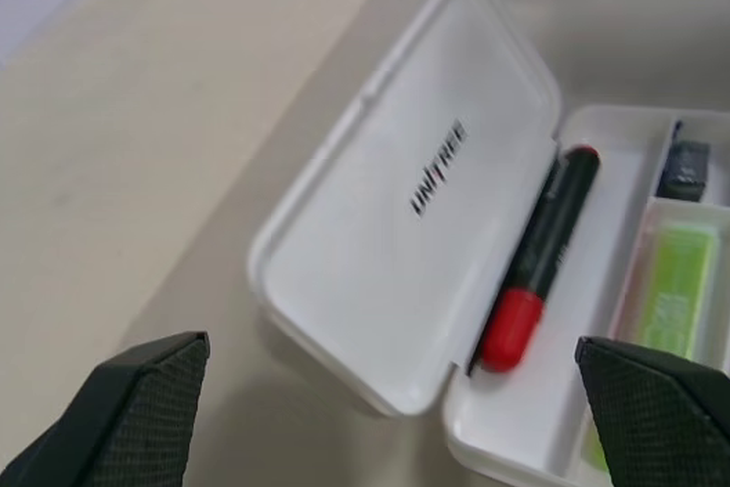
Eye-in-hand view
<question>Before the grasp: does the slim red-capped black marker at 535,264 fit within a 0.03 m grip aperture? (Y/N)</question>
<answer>Y</answer>
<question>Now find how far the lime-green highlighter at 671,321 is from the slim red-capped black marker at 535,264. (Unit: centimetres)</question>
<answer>4.8 cm</answer>
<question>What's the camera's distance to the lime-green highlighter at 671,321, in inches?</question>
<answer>The camera is 7.1 in from the lime-green highlighter at 671,321.</answer>
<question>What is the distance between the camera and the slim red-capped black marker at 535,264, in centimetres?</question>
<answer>Estimated at 19.4 cm.</answer>
